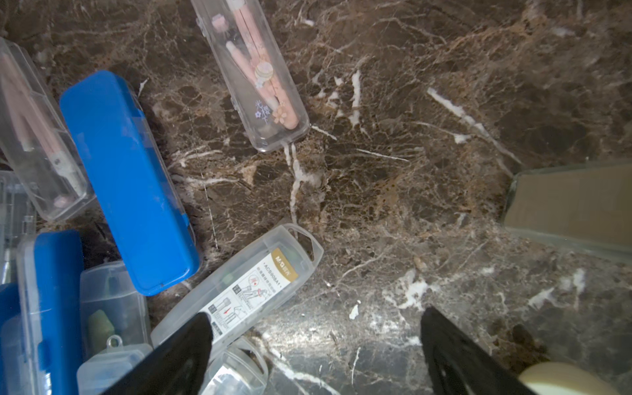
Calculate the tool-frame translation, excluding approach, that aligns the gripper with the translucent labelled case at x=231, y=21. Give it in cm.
6 centimeters left and 12 centimeters up
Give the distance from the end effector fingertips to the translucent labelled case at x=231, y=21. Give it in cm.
19 centimeters
